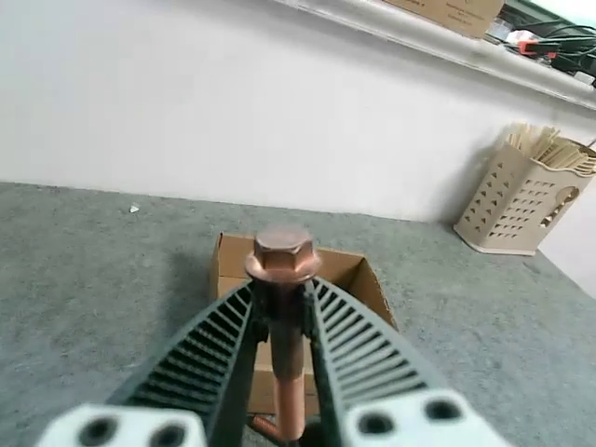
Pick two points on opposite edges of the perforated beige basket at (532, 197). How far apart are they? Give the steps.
True size: about 15.2 cm
Edge pixels: (494, 252), (543, 166)
Size in the image = sqrt((543 - 494)^2 + (252 - 166)^2) = 99 px
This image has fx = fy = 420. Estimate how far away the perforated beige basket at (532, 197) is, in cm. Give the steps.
Distance from the camera = focal length * true size / size in the image = 420 * 15.2 / 99 = 64.5 cm
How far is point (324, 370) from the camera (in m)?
0.088
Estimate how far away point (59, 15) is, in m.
0.367
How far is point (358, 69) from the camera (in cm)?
49.0
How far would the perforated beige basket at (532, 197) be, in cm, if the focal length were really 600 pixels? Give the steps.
Distance from the camera = focal length * true size / size in the image = 600 * 15.2 / 99 = 92.1 cm
